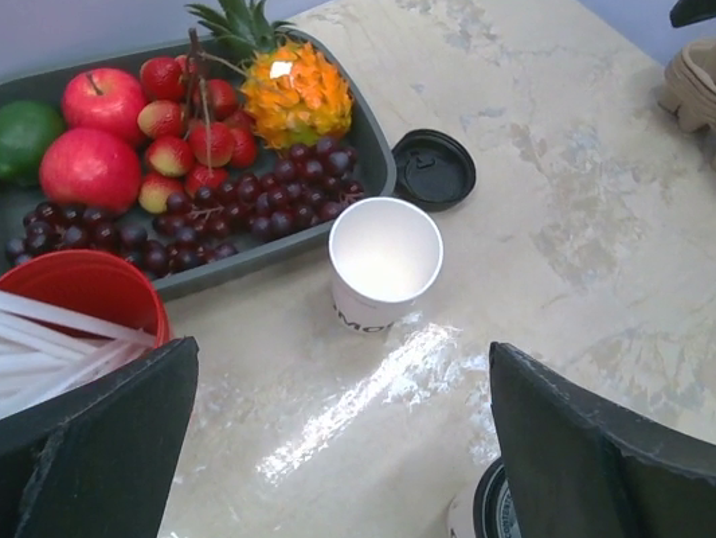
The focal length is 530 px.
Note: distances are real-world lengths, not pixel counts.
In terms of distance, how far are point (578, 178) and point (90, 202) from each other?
1.673 ft

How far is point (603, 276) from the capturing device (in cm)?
54.4

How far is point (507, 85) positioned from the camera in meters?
0.657

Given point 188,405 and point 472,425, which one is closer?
point 188,405

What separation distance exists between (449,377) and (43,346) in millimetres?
316

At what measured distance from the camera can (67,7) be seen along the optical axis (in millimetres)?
470

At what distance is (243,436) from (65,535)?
1.165ft

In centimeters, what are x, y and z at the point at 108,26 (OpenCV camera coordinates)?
(-24.3, -23.6, 50.8)

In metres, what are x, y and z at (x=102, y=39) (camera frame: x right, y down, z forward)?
(-0.251, -0.226, 0.516)

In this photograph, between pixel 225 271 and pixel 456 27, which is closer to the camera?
pixel 225 271

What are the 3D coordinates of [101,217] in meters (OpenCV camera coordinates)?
(-0.212, -0.043, 0.436)

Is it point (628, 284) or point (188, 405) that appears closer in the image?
point (188, 405)

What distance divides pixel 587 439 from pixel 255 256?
0.366 meters

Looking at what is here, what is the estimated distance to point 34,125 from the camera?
17.96 inches

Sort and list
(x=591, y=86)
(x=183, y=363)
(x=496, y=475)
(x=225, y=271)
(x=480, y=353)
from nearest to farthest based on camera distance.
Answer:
1. (x=183, y=363)
2. (x=496, y=475)
3. (x=225, y=271)
4. (x=480, y=353)
5. (x=591, y=86)

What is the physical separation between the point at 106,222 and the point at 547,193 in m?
0.450

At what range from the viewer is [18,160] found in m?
0.449

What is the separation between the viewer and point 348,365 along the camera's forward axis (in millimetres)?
463

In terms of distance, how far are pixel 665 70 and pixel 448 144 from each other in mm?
331

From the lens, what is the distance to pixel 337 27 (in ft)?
2.171

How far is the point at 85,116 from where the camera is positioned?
0.468 metres

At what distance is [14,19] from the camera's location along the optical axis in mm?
449

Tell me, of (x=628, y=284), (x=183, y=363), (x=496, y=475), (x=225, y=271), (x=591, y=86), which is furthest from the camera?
(x=591, y=86)
